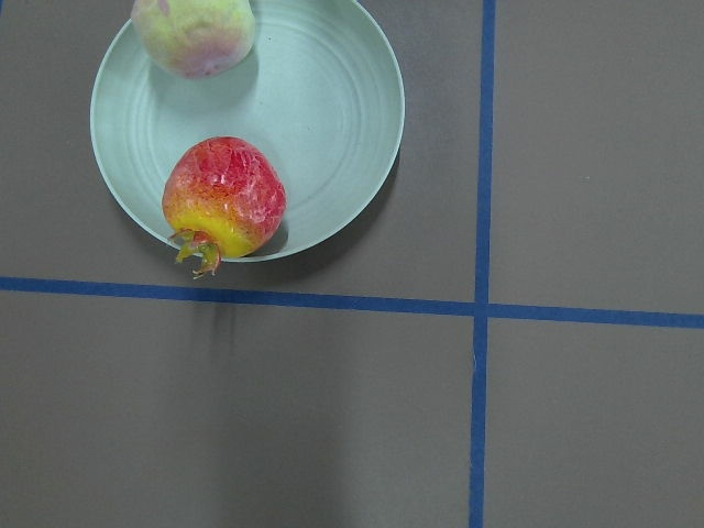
Query: What's nearer the camera in this picture, the surface at x=314, y=395 or the surface at x=185, y=184?
Result: the surface at x=185, y=184
Query: How far into the scene is the surface at x=454, y=356, counting from the camera?
Result: approx. 37.0 cm
Query: Compute the norm of the vector from the surface at x=314, y=395 to the surface at x=185, y=184.
Result: approx. 17.3 cm
Query: What distance separates the surface at x=233, y=84 from the camera?
Result: approx. 39.5 cm
